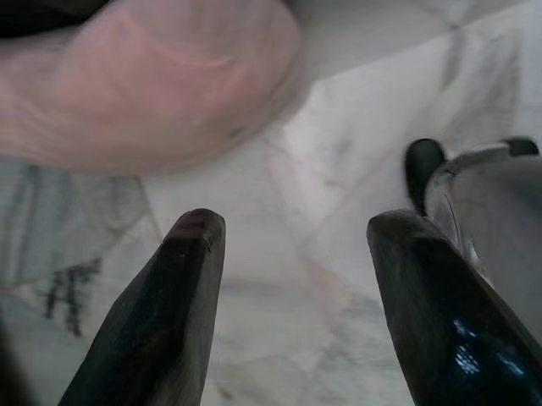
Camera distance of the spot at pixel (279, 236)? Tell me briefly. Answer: Close to 25.5 in.
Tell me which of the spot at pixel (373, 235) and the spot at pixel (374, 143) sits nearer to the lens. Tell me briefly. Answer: Should be the spot at pixel (373, 235).
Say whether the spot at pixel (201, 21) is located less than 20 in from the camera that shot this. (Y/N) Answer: Y
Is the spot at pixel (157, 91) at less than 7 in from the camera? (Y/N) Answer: N
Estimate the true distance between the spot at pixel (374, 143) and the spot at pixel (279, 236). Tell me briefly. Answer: My estimate is 9.5 in.
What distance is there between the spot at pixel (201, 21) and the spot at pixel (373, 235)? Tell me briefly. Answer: I'd say 11.3 in.
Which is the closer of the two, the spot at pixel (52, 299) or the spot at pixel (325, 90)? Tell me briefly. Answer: The spot at pixel (325, 90) is nearer.
